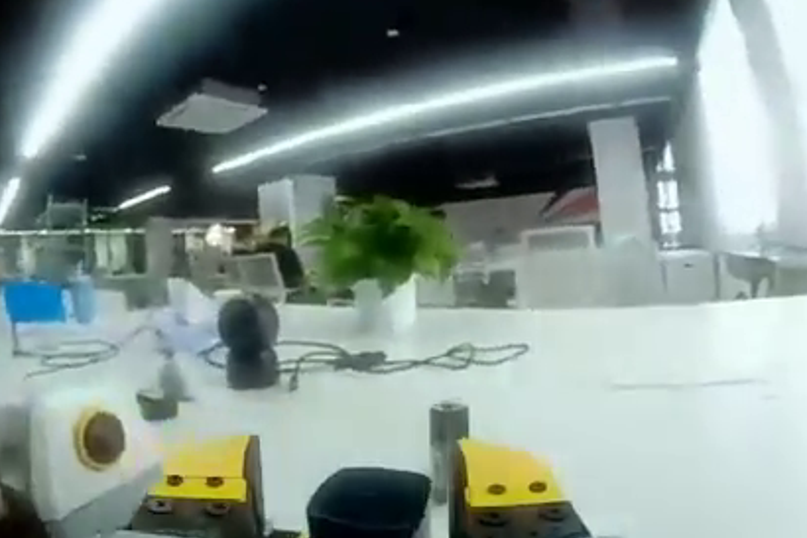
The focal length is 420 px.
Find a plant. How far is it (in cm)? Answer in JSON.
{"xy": [376, 251], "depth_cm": 88.0}
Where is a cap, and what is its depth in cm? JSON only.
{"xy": [367, 529], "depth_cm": 7.4}
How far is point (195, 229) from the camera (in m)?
4.93
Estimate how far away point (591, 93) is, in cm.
374.1
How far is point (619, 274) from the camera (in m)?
1.28
